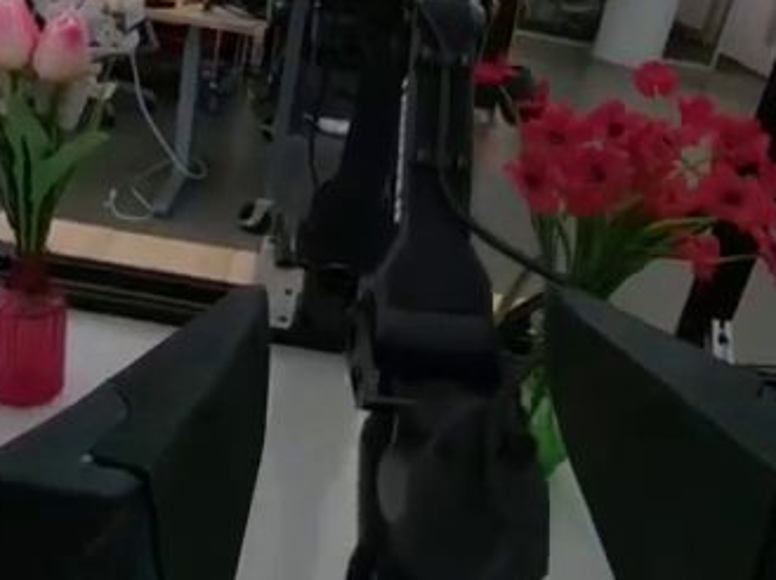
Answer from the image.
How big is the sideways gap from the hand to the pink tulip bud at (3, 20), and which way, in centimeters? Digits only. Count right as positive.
-21.6
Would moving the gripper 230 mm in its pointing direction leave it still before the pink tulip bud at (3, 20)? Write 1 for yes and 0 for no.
1
